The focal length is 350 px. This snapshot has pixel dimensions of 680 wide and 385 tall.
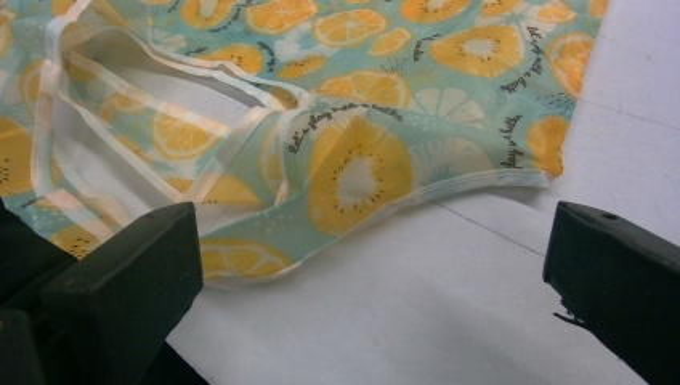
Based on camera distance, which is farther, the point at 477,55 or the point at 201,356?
the point at 477,55

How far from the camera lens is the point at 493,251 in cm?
13.7

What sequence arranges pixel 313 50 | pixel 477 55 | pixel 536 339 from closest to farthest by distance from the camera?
pixel 536 339, pixel 477 55, pixel 313 50

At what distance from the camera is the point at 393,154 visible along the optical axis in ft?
0.447

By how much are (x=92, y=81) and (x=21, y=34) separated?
0.121 ft

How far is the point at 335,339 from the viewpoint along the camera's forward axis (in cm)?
12.9

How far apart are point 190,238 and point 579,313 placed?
9.2 centimetres

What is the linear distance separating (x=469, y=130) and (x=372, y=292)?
0.077 metres

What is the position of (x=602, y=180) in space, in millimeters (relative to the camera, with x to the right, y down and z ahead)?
(112, -5, 148)

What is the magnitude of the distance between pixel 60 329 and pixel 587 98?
21.7cm

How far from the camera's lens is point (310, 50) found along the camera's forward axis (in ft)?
0.723

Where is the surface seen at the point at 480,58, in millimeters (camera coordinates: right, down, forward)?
(73, -69, 180)

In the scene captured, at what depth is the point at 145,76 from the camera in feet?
0.755

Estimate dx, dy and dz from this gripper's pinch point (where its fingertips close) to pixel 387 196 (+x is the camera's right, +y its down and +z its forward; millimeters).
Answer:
(10, -5, 25)

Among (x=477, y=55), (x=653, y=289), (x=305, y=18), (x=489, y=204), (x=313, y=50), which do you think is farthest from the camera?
(x=305, y=18)

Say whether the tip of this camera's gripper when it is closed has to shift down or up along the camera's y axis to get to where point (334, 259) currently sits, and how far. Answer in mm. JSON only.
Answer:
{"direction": "down", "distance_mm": 21}

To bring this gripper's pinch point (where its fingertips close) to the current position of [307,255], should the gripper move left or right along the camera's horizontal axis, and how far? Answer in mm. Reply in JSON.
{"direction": "left", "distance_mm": 21}

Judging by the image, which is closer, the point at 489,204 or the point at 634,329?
the point at 634,329

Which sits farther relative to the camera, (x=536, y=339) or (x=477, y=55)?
(x=477, y=55)

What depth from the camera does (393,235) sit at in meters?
0.146

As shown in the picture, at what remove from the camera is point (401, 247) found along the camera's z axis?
143 millimetres

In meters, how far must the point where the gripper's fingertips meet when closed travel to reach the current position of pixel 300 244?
0.029

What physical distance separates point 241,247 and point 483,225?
0.096 metres

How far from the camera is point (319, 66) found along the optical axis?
20.9cm

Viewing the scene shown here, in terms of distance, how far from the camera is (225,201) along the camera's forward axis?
0.491ft

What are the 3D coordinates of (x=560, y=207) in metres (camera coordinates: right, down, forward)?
(0.053, 0.004, 0.084)

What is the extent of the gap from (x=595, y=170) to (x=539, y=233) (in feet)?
0.139
